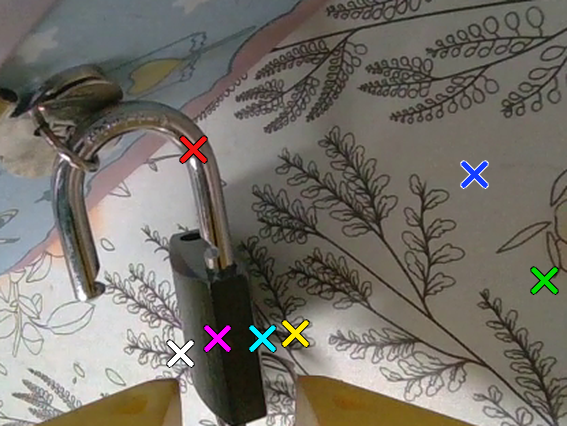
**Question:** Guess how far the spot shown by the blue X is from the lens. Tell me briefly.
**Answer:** Somewhere near 9.6 cm.

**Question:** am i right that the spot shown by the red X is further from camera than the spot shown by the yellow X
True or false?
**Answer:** false

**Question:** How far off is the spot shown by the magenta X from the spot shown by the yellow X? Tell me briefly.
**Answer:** approx 2.9 cm

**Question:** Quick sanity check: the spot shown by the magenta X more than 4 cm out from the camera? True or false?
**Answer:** true

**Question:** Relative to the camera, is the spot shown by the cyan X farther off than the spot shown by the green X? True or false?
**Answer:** true

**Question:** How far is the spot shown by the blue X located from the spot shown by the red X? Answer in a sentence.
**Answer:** They're about 4.9 cm apart.

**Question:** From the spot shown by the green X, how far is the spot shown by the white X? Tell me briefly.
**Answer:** Best guess: 8.1 cm.

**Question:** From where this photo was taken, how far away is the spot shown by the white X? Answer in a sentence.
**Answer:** I'd estimate 13.0 cm.

